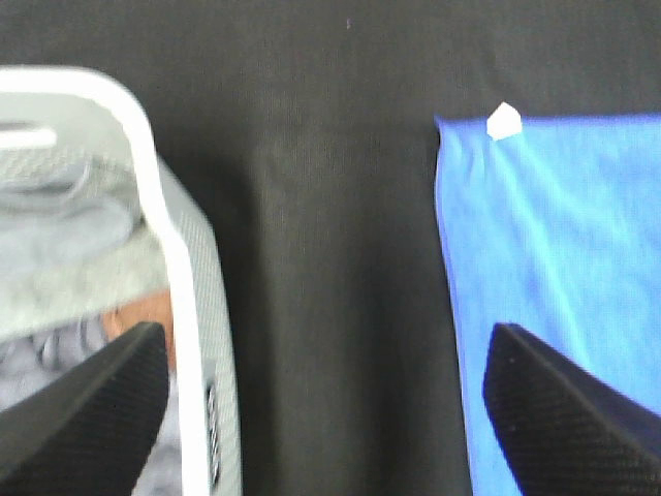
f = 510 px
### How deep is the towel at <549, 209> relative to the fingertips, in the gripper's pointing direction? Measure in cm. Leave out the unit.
29.9

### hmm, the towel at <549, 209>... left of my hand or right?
right

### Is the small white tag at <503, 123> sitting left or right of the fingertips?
right

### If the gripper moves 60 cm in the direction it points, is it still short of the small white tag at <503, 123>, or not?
No.

